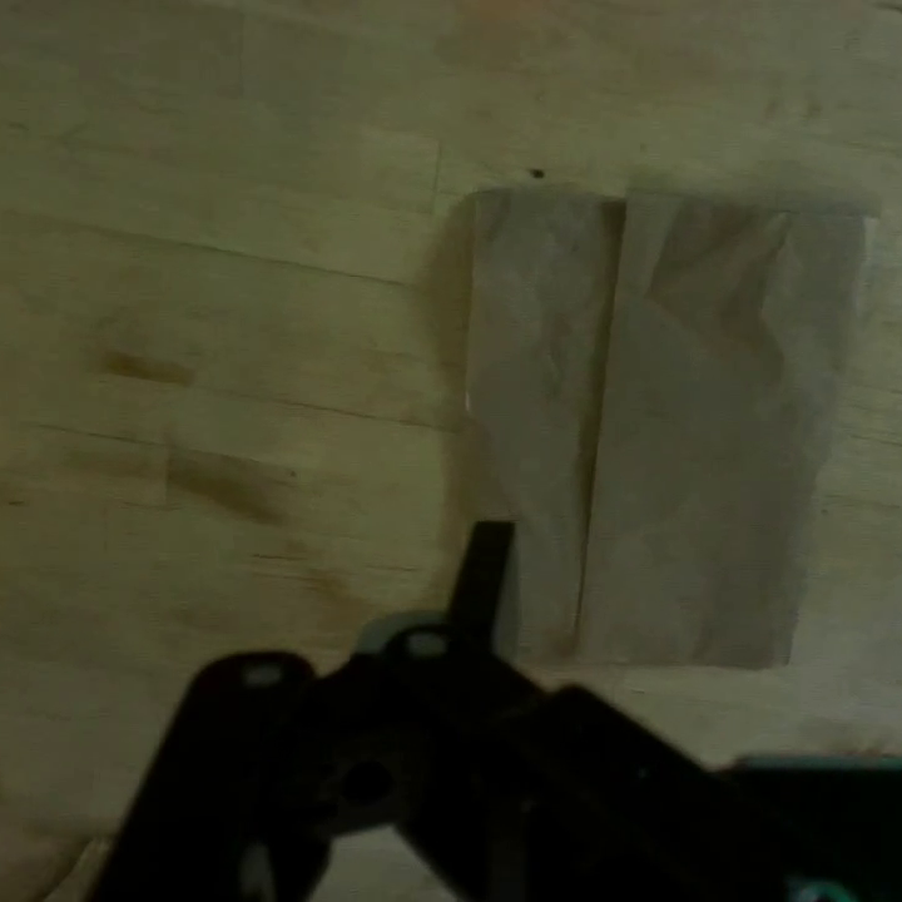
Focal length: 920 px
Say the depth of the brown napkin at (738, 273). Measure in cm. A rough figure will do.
30
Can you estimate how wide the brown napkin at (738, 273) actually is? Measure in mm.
80
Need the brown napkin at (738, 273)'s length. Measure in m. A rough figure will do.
0.17
